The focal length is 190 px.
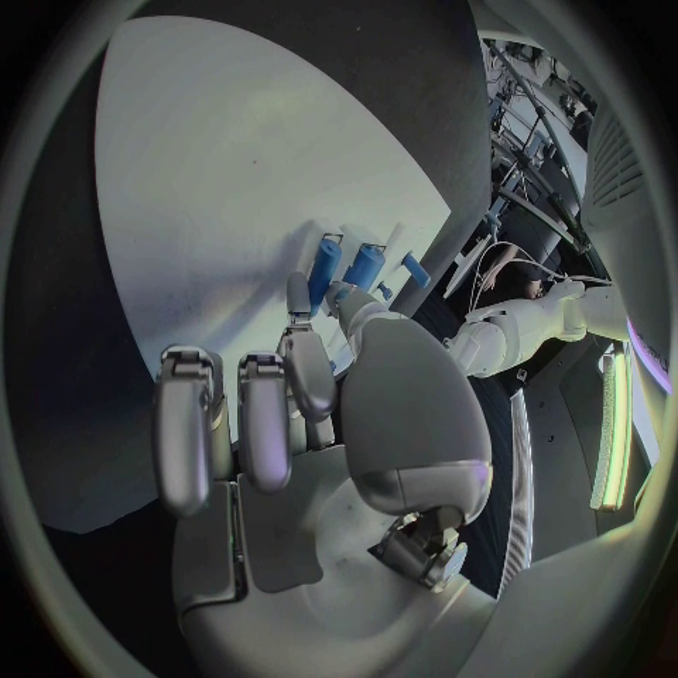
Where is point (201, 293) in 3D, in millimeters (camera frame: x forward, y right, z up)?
(93, -77, 21)

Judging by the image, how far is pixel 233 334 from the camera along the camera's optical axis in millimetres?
134

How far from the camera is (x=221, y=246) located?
0.279 feet

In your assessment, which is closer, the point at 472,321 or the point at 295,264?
the point at 295,264

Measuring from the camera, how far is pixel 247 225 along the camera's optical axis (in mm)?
89

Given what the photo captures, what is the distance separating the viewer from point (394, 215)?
0.172 metres

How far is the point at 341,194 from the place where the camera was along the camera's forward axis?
0.379 ft

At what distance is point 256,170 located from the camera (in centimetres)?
7.2

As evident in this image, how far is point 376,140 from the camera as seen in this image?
9.9cm

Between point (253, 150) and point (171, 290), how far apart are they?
6.9cm

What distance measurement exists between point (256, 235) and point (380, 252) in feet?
0.339

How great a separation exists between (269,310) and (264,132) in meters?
0.103

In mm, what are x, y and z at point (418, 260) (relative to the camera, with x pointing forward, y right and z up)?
(313, 153, 112)

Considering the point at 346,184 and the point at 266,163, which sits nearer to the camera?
the point at 266,163

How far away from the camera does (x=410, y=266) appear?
0.238m

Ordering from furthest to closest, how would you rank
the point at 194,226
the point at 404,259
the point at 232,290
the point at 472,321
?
the point at 472,321, the point at 404,259, the point at 232,290, the point at 194,226

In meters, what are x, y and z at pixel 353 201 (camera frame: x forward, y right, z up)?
(0.127, 0.014, 0.081)

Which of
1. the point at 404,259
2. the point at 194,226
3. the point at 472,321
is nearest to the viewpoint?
the point at 194,226

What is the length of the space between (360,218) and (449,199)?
20.7 cm

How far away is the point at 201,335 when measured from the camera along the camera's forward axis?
11.1 cm

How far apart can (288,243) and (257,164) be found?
0.049m

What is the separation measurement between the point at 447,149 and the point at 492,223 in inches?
52.74

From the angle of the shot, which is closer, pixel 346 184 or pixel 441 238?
pixel 346 184
